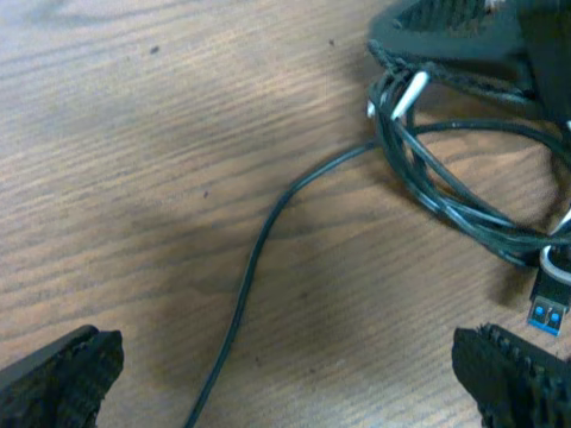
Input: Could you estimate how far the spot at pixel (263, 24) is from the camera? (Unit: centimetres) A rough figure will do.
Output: approximately 27 centimetres
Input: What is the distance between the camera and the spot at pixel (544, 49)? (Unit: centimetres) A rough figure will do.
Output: approximately 11 centimetres
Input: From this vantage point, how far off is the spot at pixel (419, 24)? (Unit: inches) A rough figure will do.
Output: approximately 7 inches
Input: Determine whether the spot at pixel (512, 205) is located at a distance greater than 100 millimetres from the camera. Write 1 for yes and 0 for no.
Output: 1
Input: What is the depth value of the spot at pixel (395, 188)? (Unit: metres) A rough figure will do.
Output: approximately 0.21 metres
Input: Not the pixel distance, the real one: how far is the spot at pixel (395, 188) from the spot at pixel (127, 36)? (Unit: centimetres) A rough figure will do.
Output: approximately 21 centimetres
